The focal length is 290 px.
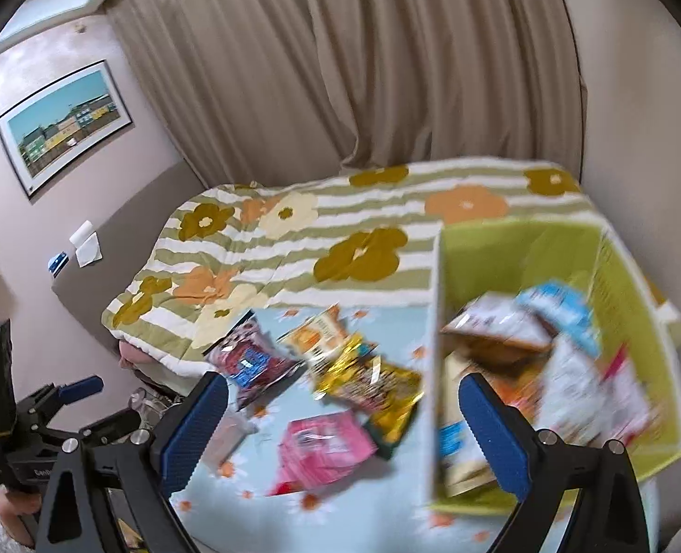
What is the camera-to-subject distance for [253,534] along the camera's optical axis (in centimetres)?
22.6

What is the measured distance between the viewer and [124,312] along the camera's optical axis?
877 millimetres

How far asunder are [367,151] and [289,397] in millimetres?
1265

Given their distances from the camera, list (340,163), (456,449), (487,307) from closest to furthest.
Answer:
(456,449)
(487,307)
(340,163)

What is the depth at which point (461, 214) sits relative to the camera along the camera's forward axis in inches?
33.39

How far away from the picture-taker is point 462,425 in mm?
205

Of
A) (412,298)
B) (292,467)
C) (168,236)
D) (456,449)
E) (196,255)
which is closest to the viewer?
(456,449)

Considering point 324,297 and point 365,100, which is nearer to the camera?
point 324,297

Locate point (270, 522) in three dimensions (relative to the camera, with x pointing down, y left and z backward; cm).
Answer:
(29.1, 8.5, -23.8)

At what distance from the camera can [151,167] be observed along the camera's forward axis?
50.81 inches

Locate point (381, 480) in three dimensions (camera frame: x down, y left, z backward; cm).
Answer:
(22.2, -4.5, -25.2)

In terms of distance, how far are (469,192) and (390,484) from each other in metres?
0.943

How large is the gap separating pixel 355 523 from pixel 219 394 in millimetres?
259

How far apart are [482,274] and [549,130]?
1199 mm

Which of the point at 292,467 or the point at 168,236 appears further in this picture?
the point at 168,236

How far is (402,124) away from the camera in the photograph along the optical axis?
1.187 metres

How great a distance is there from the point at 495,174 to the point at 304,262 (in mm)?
802

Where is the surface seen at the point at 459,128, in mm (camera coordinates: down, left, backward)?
(-708, -557, -1131)

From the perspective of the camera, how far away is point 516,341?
0.233 metres

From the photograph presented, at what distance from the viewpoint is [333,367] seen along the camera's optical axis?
33.7 cm

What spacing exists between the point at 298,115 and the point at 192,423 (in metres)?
1.504

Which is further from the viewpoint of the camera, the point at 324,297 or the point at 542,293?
the point at 324,297

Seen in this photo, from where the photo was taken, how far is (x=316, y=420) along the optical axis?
0.841 feet
